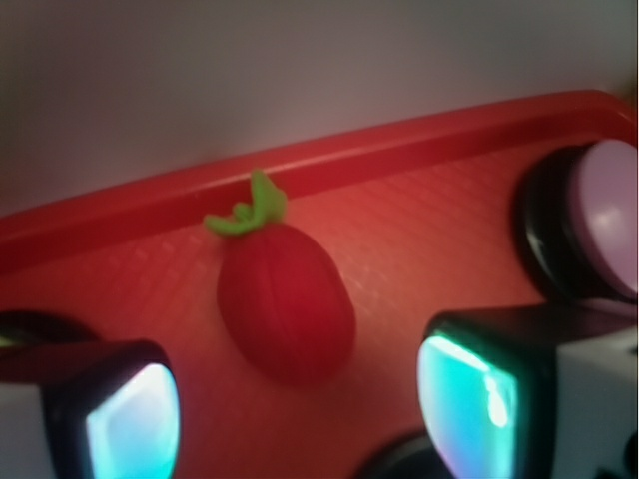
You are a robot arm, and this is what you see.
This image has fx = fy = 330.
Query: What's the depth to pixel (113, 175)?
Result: Close to 12 centimeters.
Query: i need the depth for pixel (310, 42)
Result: Looks like 10 centimeters.
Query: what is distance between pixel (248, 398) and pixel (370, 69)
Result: Close to 13 centimeters.
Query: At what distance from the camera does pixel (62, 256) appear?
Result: That's 13 centimeters.
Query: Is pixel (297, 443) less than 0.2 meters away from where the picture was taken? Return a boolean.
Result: True
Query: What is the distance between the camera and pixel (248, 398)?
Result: 13 centimeters from the camera.
